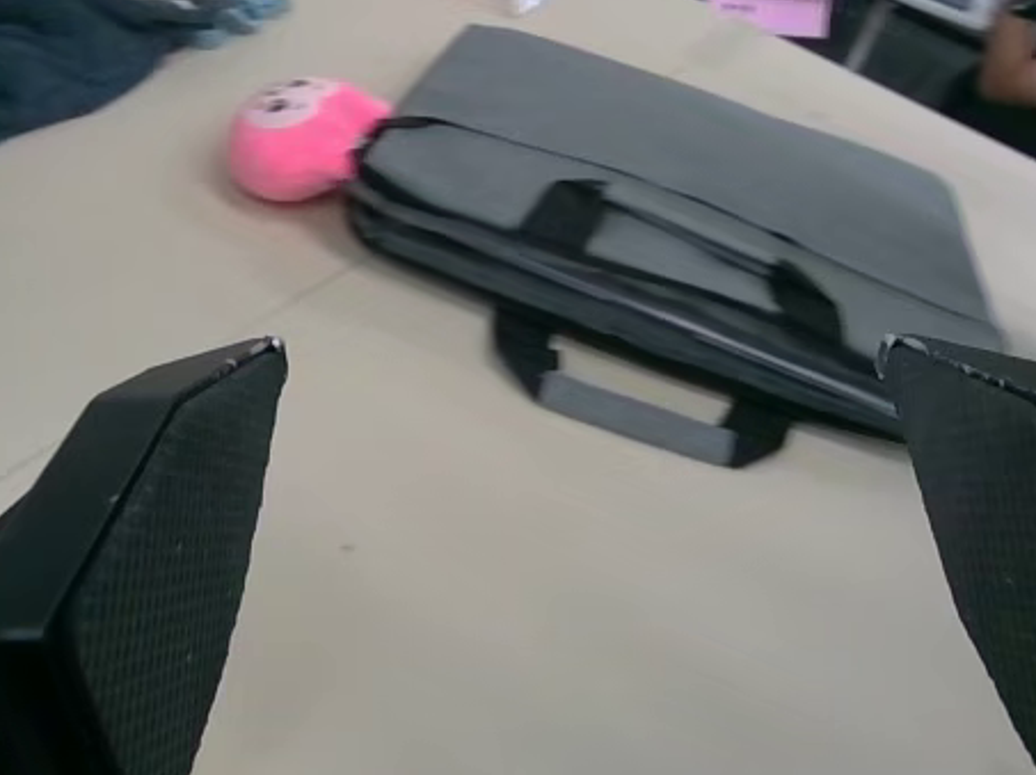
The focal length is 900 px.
[request] Would the pink plush at (298, 133) go between two walls 6in apart? Answer yes or no.
[reply] Yes.
[request] Quick one: depth of the pink plush at (298, 133)?
[reply] 19.6in.
